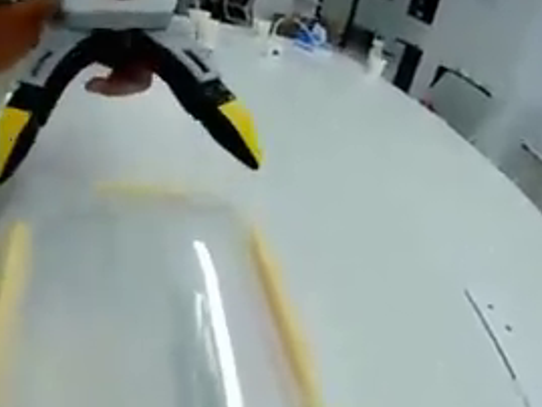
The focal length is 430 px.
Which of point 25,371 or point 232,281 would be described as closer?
point 25,371

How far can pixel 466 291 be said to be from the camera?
1.539ft

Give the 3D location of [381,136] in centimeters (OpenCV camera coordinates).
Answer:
(23.6, -14.7, 87.3)

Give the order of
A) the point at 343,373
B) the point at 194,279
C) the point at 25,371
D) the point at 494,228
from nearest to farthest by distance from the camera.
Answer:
the point at 25,371 → the point at 343,373 → the point at 194,279 → the point at 494,228

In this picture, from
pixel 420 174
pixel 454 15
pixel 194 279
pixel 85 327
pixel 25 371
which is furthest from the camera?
pixel 454 15

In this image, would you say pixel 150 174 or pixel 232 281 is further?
pixel 150 174

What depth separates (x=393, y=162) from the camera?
2.462ft

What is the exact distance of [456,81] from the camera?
6.252 ft

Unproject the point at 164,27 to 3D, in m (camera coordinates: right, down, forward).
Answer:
(-0.069, -0.135, 0.295)

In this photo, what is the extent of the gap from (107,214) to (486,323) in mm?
418

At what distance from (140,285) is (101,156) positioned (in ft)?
0.699

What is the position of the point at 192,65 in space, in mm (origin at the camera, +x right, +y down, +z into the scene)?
(-50, -101, 295)

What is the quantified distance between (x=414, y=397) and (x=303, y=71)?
105.5 centimetres

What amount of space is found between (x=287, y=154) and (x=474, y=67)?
9.719ft

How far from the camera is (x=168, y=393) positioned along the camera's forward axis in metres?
0.233

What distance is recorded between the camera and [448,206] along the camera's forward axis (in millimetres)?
678

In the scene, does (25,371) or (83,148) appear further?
(83,148)

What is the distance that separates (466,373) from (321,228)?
0.211 meters

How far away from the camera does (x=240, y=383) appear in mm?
258

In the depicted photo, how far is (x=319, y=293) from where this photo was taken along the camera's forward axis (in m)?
0.366

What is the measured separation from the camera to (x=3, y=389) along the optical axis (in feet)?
0.632

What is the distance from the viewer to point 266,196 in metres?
0.482

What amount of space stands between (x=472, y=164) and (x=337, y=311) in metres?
0.855
